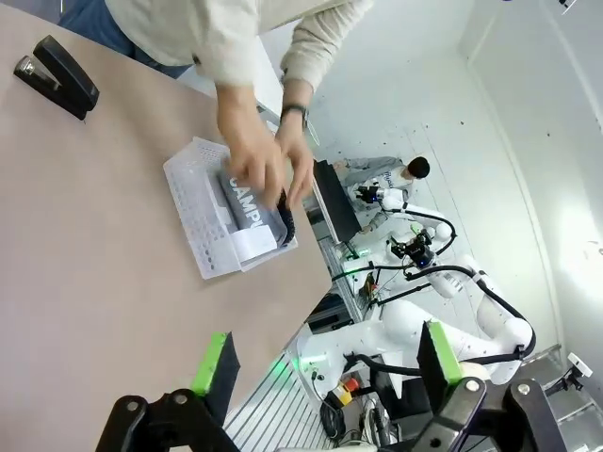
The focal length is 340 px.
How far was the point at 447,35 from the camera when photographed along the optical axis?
8.985ft

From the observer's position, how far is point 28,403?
18.6cm

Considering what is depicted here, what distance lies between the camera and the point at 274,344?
0.63m

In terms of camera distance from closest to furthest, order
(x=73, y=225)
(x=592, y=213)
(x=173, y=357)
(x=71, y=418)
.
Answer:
(x=71, y=418) < (x=73, y=225) < (x=173, y=357) < (x=592, y=213)

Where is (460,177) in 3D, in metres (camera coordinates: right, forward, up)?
(1.538, 3.057, 0.520)

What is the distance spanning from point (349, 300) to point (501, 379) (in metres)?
1.25

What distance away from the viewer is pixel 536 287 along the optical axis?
287.3cm

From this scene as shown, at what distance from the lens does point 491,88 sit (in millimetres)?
2856

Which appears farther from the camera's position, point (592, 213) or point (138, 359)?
point (592, 213)

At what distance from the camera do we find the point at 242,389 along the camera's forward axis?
477 mm

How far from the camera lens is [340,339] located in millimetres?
987

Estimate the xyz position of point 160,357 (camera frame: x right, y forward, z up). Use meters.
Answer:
(-0.164, 0.357, -0.147)

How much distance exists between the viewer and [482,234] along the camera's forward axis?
302.5 centimetres

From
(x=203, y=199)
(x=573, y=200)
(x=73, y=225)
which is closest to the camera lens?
(x=73, y=225)

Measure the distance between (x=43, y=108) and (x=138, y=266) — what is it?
0.23 m

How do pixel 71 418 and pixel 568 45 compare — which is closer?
pixel 71 418

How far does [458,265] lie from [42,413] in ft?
3.90

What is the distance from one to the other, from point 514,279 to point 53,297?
3.60m

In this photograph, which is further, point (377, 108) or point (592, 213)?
point (377, 108)

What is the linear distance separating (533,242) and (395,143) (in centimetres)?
173.3

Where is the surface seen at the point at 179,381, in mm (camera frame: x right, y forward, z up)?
(-147, 367, -181)

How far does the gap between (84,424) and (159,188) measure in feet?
1.13

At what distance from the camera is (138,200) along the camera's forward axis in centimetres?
42.6
